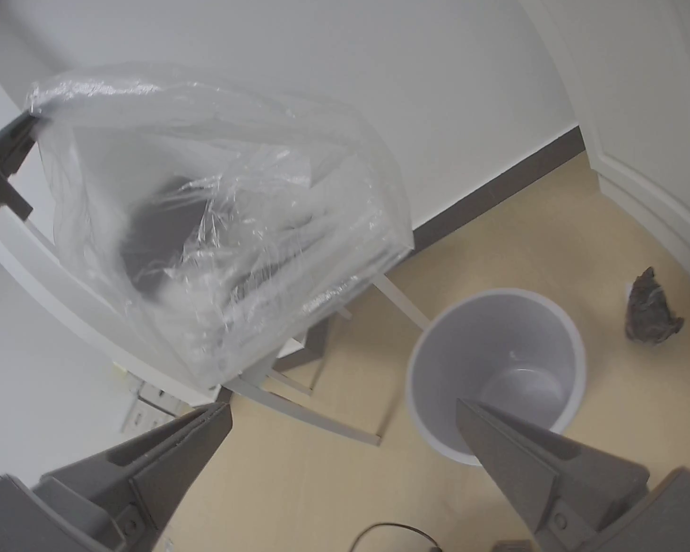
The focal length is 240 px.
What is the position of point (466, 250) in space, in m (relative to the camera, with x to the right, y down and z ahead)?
(0.390, -0.082, 0.735)

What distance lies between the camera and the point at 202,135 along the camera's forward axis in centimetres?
67.2

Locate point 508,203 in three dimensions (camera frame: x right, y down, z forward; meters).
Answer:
(0.544, -0.243, 0.705)

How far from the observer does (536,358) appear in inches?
13.99

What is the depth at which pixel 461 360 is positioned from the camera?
0.383 m

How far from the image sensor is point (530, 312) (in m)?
0.286

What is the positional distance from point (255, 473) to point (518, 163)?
1.434 m

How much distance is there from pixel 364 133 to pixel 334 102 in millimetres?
125

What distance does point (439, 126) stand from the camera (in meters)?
0.613

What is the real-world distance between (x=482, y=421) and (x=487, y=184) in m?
0.832

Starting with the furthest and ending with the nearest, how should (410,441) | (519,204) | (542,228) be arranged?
(519,204)
(542,228)
(410,441)

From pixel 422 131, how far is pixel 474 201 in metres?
0.293

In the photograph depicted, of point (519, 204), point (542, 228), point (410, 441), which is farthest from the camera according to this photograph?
point (519, 204)

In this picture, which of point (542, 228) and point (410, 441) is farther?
point (542, 228)

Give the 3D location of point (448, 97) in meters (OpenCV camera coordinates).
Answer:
(0.287, -0.493, 0.554)

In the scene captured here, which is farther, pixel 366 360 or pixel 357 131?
pixel 366 360

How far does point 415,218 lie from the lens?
32.29 inches

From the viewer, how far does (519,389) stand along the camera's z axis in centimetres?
38.3

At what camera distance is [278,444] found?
0.773 meters

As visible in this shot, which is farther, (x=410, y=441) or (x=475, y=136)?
(x=475, y=136)

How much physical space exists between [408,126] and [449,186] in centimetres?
23.3

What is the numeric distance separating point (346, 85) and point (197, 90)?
462 mm

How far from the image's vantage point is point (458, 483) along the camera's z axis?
0.349 m
